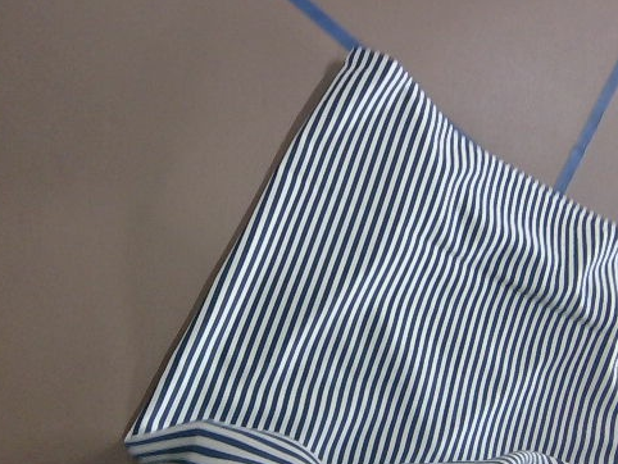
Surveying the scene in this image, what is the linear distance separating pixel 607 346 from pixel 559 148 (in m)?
0.14

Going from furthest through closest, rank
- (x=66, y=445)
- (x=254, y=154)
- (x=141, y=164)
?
(x=254, y=154)
(x=141, y=164)
(x=66, y=445)

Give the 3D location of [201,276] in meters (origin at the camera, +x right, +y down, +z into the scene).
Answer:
(-0.059, 0.024, 0.328)

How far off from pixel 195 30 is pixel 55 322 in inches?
7.19

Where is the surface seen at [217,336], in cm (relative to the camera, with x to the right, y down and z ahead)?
(-5.0, 5.7, 32.3)

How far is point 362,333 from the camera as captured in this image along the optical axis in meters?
0.35

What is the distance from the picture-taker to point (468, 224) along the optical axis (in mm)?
391

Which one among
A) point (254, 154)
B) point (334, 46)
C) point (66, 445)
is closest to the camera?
point (66, 445)

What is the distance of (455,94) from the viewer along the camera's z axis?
0.41 metres

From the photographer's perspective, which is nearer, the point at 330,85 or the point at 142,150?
the point at 142,150

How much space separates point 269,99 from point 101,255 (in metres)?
0.14

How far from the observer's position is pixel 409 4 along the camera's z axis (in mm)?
403

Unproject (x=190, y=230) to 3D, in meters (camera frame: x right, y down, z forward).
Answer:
(-0.066, -0.001, 0.330)

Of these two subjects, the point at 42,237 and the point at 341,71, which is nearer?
the point at 42,237

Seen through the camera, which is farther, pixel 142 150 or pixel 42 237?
pixel 142 150

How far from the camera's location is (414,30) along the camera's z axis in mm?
403

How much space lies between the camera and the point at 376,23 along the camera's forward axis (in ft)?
1.29

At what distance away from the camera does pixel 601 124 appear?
447mm

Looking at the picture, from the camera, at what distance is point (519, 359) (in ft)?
1.30

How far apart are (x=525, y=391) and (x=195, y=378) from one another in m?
0.22

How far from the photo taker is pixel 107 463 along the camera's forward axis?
29.5 cm

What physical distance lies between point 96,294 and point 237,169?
104 mm

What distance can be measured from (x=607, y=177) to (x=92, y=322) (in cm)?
36.8
